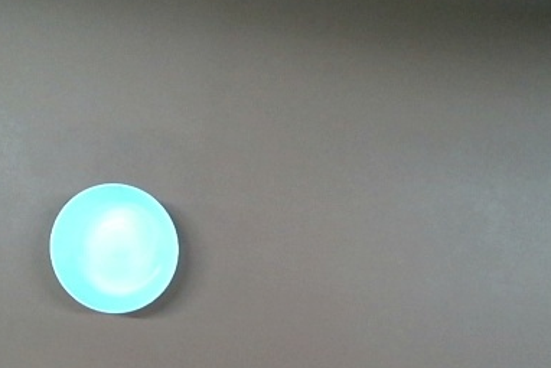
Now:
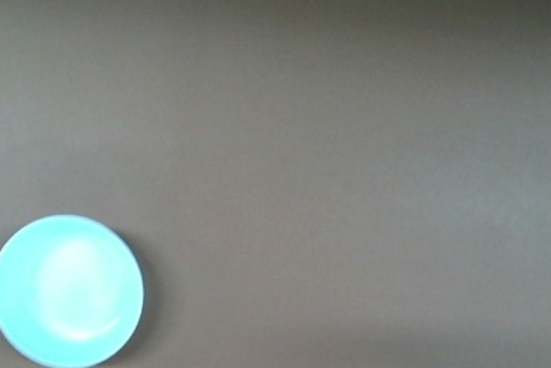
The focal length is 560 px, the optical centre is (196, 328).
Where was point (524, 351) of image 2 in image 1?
[498, 319]
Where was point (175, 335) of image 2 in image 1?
[201, 293]
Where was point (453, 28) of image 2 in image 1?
[444, 44]
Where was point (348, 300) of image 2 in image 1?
[349, 269]
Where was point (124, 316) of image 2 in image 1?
[159, 272]
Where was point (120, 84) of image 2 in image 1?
[165, 78]
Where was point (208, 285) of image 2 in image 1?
[231, 250]
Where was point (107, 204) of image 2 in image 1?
[149, 178]
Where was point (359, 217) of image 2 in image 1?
[361, 198]
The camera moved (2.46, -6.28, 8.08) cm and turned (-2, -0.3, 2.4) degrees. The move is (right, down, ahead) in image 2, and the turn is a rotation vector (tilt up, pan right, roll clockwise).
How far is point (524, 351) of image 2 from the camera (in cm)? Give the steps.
Match in image 1: (498, 319)
Lens distortion: small
Without the rotation = (498, 319) rotated by (2, 0.3, -2.4) degrees = (501, 287)
Parallax in y = 287 - 351 = -64 px
Pixels from centre = 287 - 328 = -41 px
Depth = (focal length * move down - pixels from centre * move ahead) / parallax = (560 * (-6.28) - (-41) * 8.08) / (-64) = (-3516.8 - (-331.28)) / (-64) = -3185.52 / (-64) = 49.8 cm
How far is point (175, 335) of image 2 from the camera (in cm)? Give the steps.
Match in image 1: (201, 293)
Lens distortion: small
Without the rotation = (201, 293) rotated by (2, 0.3, -2.4) degrees = (202, 273)
Parallax in y = 273 - 335 = -62 px
Pixels from centre = 273 - 328 = -55 px
Depth = (focal length * move down - pixels from centre * move ahead) / parallax = (560 * (-6.28) - (-55) * 8.08) / (-62) = (-3516.8 - (-444.4)) / (-62) = -3072.4 / (-62) = 49.6 cm
